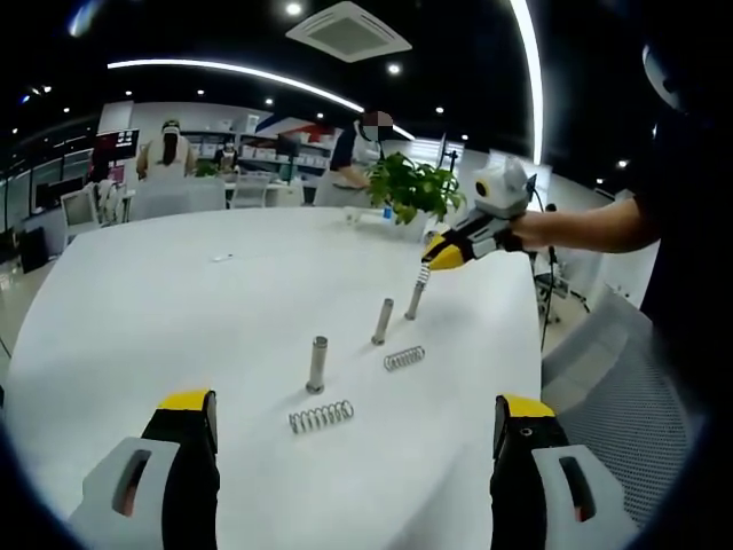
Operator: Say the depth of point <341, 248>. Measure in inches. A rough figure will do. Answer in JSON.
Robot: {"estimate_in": 26}
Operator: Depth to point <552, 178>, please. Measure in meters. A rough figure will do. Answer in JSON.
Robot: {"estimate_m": 3.26}
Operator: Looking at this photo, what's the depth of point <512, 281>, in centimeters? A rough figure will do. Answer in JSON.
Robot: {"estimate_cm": 69}
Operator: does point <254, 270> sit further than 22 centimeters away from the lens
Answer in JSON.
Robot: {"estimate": true}
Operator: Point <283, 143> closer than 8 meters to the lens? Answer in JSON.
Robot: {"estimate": true}
